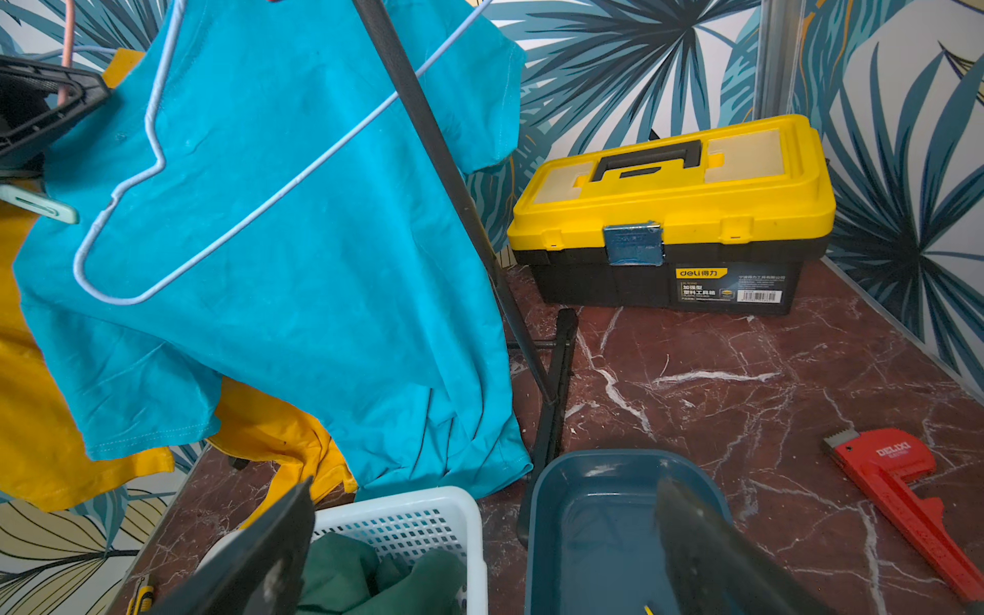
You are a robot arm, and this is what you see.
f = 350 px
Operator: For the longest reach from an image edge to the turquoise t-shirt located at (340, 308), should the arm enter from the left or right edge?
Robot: Right.
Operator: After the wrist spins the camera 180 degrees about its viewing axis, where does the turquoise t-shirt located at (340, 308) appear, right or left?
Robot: Right.
